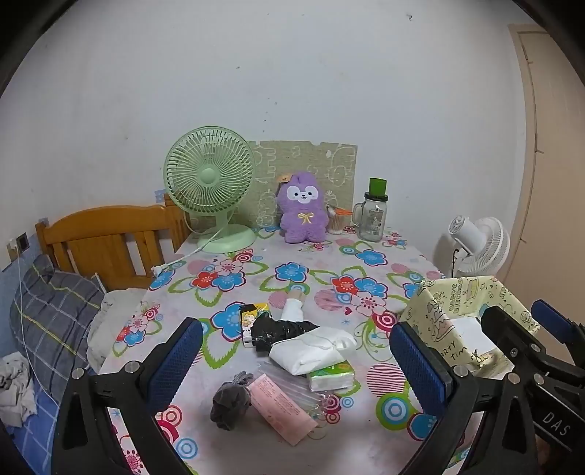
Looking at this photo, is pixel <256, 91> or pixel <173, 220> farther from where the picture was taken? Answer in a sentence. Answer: Pixel <173, 220> is the farther one.
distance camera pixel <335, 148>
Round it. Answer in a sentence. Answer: That's 66 cm.
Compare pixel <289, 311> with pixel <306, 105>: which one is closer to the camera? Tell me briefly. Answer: Pixel <289, 311>, I think.
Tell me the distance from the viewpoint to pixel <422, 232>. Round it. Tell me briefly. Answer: Approximately 83 cm.
